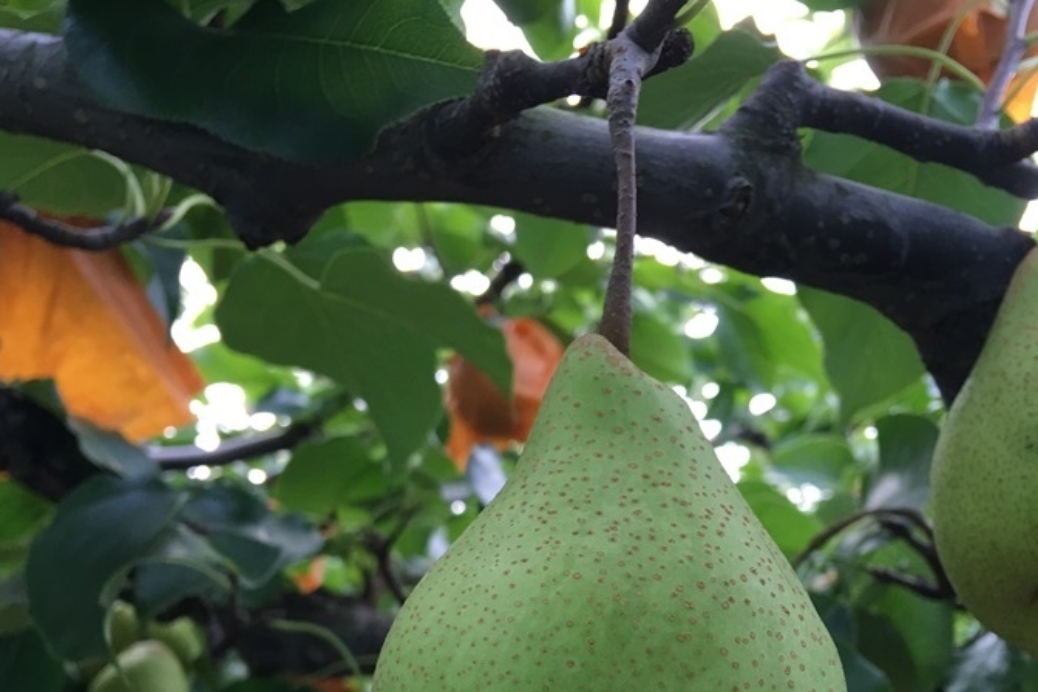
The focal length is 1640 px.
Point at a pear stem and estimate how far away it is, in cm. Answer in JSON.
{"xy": [624, 186], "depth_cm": 28.8}
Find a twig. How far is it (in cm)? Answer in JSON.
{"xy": [881, 127], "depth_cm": 38.8}
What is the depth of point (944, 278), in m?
0.40
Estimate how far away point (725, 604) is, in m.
0.29
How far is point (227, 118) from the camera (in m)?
0.36
